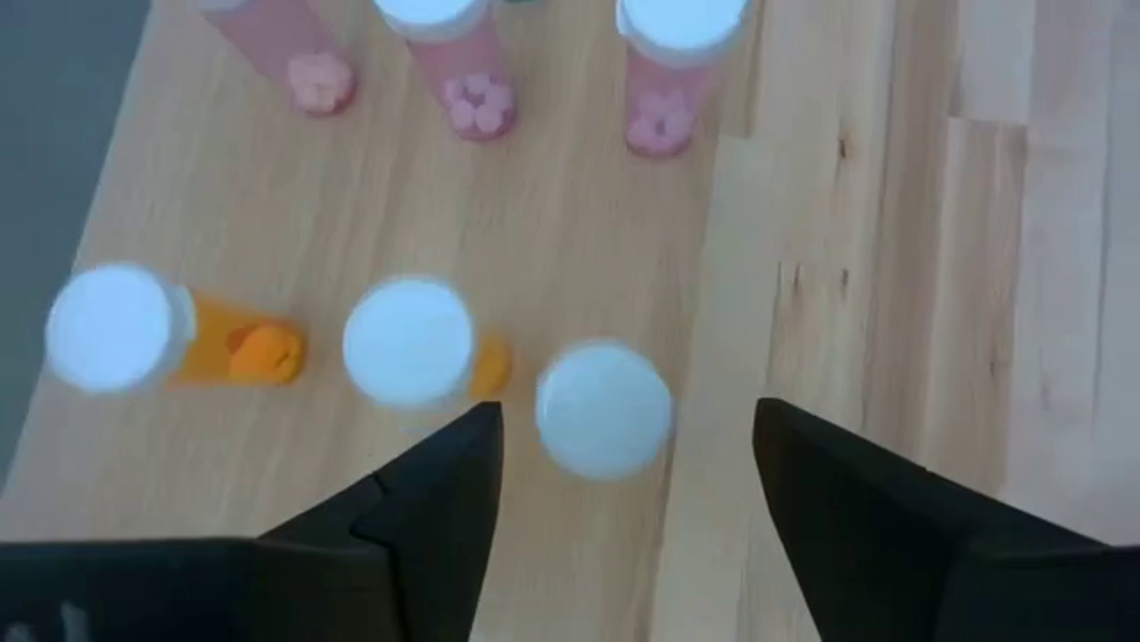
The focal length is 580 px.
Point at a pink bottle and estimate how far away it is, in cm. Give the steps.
Location: (472, 90)
Endpoints: (423, 77), (496, 32)
Size in pixels = sqrt((496 - 423)^2 + (77 - 32)^2) = 86 px
Physical size: about 2.2 cm
Distance = focal length * physical size / size in pixels = 580 * 2.2 / 86 = 14.8 cm
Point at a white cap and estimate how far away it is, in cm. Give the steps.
Location: (410, 329)
Endpoints: (344, 343), (474, 343)
Size in pixels = 474 - 344 = 130 px
Physical size: about 2.6 cm
Distance = focal length * physical size / size in pixels = 580 * 2.6 / 130 = 11.6 cm
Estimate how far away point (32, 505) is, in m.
0.172
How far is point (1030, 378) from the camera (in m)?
0.310
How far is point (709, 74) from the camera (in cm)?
14.1
